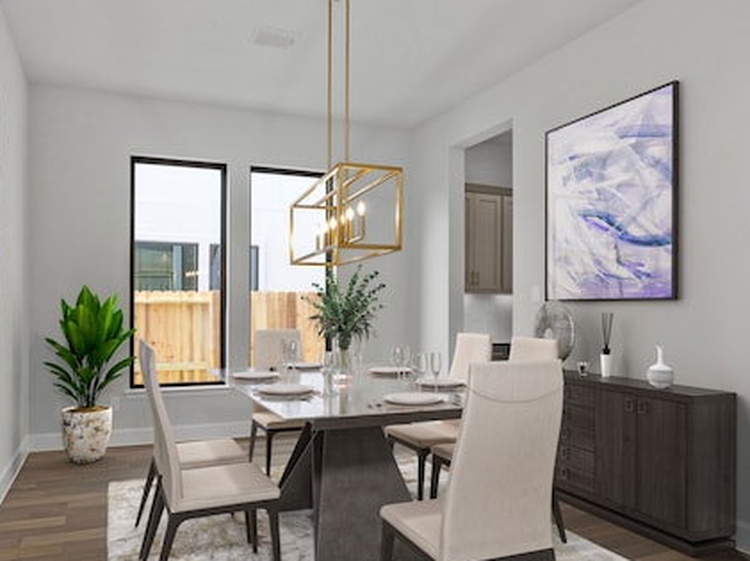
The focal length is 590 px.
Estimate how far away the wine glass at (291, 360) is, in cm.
319.1
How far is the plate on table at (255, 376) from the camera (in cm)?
314.7
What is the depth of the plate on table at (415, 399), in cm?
238.0
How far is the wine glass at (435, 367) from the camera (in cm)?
272.9
